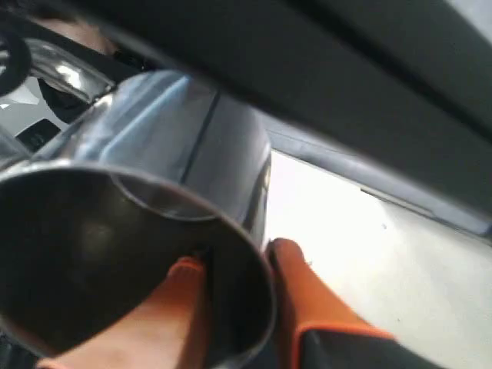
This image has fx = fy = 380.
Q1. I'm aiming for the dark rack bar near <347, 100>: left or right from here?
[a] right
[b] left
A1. [a] right

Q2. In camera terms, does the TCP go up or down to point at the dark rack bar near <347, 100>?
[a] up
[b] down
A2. [a] up

